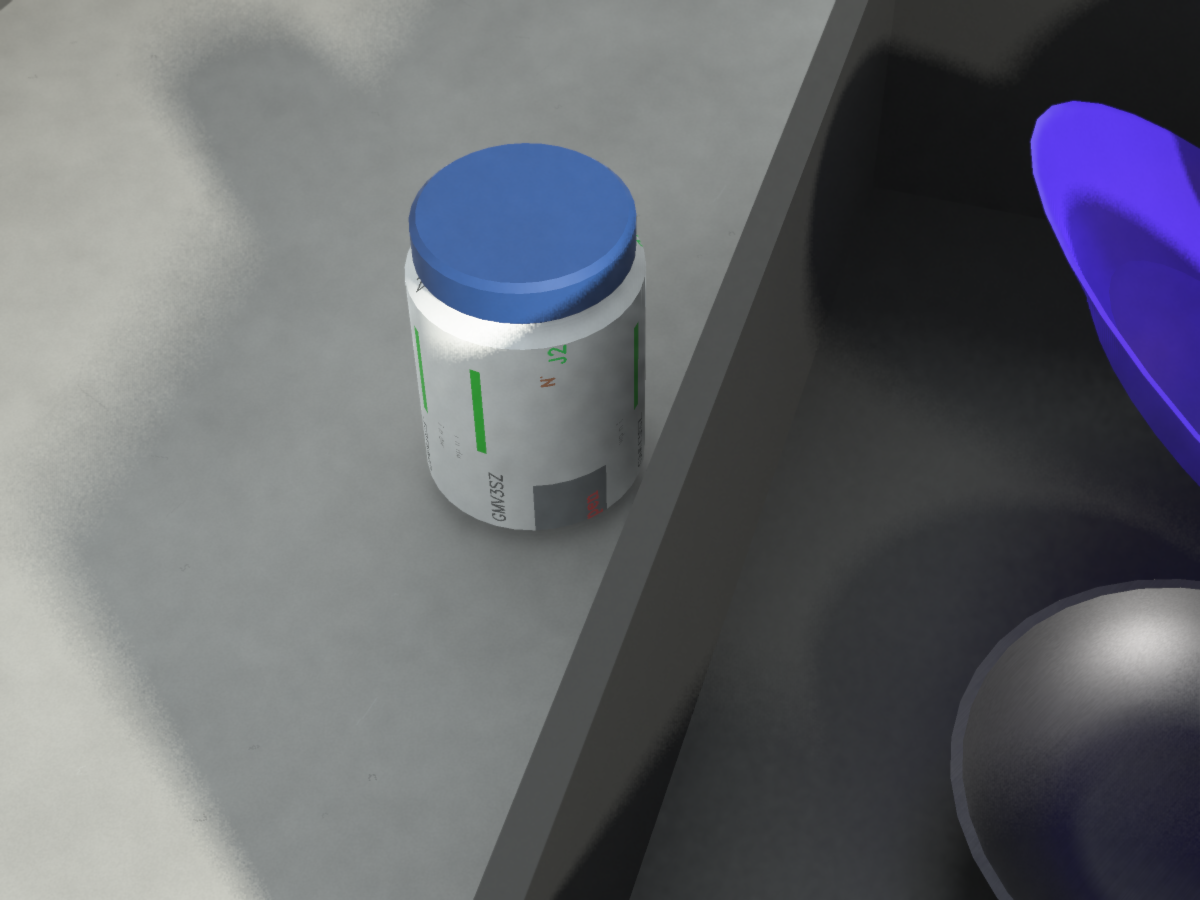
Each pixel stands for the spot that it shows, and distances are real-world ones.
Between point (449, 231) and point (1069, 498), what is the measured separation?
208mm

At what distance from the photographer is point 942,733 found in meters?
0.507

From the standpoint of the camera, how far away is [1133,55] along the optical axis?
1.944 feet

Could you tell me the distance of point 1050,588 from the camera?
0.540 meters

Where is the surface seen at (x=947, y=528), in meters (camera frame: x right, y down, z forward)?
(0.105, 0.024, 0.556)

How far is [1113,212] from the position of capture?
50.3 cm

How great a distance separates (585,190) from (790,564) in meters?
0.127

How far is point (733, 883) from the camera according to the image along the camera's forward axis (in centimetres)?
47.7

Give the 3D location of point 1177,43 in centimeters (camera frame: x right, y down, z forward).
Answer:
(18.3, -12.9, 58.5)

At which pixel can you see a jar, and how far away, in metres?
(529,334), 0.497 metres

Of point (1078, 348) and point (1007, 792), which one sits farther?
point (1078, 348)

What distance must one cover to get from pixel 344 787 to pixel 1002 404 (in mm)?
242

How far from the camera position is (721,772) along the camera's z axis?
19.67 inches

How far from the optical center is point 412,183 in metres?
0.673

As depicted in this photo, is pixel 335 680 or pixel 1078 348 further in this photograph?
pixel 1078 348

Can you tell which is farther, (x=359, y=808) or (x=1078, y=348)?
(x=1078, y=348)

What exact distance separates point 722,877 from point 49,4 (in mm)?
475

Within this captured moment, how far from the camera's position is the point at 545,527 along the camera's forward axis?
0.553 meters
